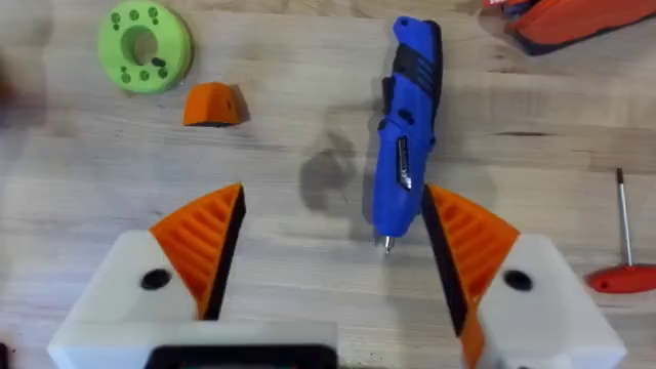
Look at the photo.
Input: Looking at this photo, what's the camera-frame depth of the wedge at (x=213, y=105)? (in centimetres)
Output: 31.8 cm.
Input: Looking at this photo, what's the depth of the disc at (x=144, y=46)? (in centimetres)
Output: 38.0 cm.
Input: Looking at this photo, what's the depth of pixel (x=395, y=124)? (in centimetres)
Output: 34.1 cm.
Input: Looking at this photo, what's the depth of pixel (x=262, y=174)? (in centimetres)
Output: 39.3 cm.
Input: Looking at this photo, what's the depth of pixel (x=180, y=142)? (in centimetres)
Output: 39.3 cm.
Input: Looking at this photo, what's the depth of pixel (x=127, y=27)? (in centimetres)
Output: 36.1 cm.
